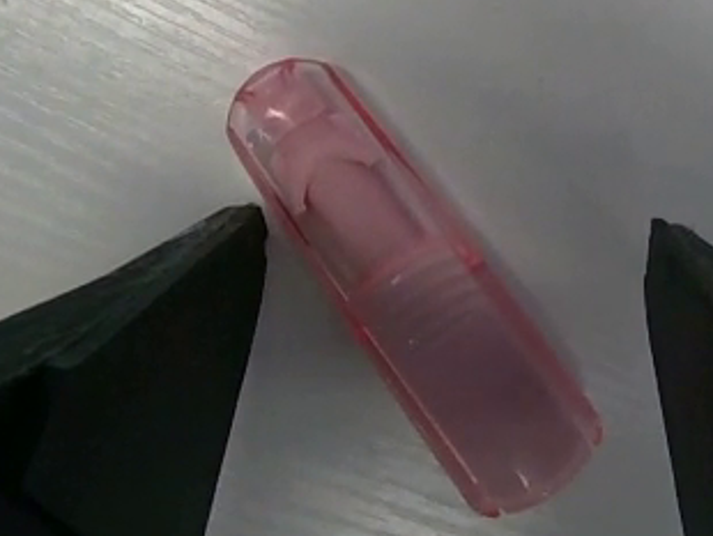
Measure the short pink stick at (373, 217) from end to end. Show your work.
Actual size ≈ 8.4 cm
Edges: (272, 66), (557, 490)
Size in pixels = √((557 - 272)² + (490 - 66)²) = 511 px
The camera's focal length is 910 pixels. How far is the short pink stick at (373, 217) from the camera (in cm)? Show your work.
Distance from the camera = focal length · actual size / size in pixels = 910 · 8.4 / 511 = 15.0 cm
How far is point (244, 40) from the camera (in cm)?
14.5
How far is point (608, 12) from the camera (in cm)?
15.3
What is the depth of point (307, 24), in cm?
14.6
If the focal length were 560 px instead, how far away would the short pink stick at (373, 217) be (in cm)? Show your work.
Distance from the camera = focal length · actual size / size in pixels = 560 · 8.4 / 511 = 9.2 cm
